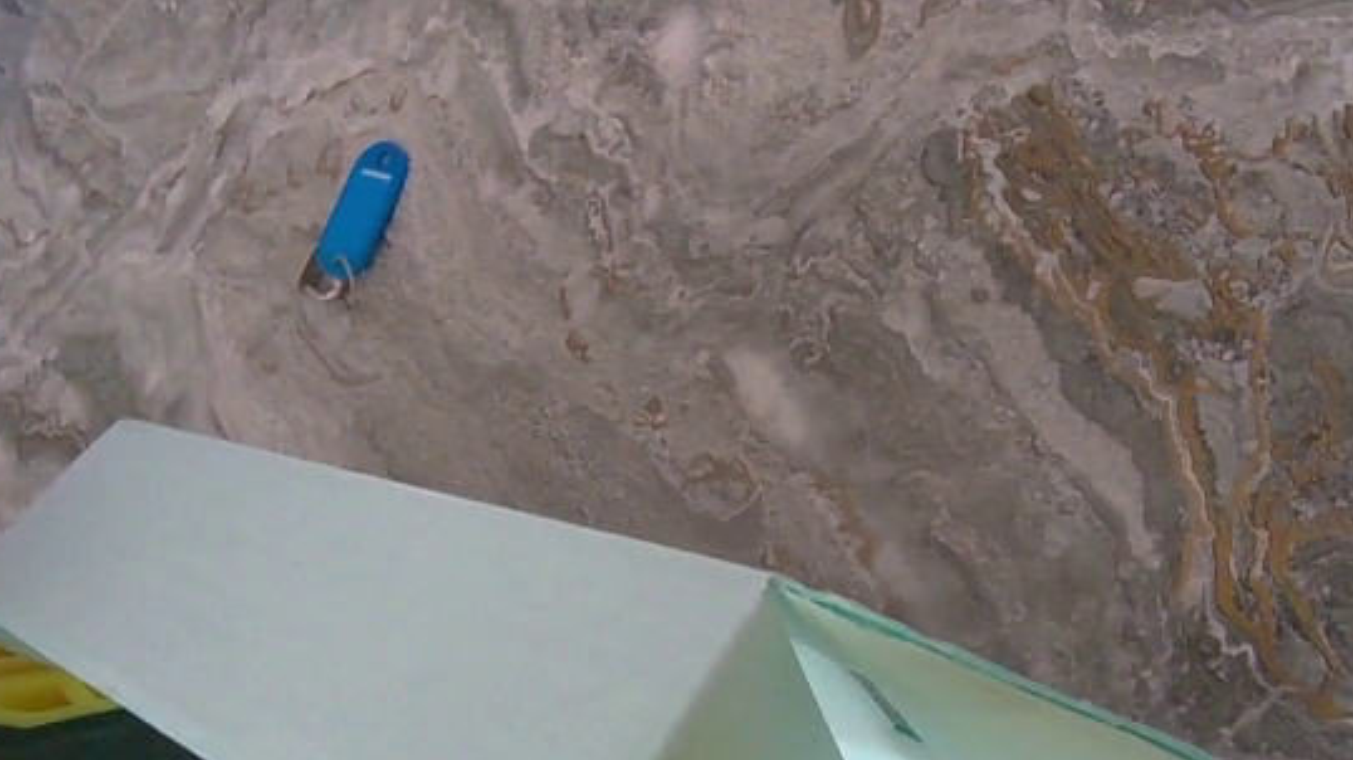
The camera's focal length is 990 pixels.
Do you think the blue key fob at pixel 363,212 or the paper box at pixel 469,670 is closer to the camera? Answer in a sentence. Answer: Comparing the blue key fob at pixel 363,212 and the paper box at pixel 469,670, the smaller distance from the camera belongs to the paper box.
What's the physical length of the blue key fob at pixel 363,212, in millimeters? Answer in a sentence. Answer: The span of the blue key fob at pixel 363,212 along its longest direction is 59 millimeters.
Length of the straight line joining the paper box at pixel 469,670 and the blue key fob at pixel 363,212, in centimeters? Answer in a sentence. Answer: The Euclidean distance from the paper box at pixel 469,670 to the blue key fob at pixel 363,212 measures 27.2 centimeters.
